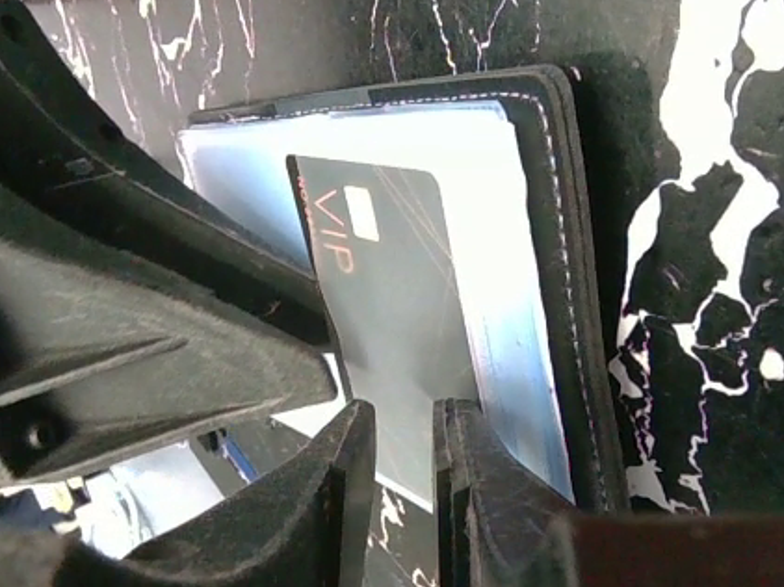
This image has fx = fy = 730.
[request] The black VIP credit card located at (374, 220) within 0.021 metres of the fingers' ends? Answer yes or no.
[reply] No.
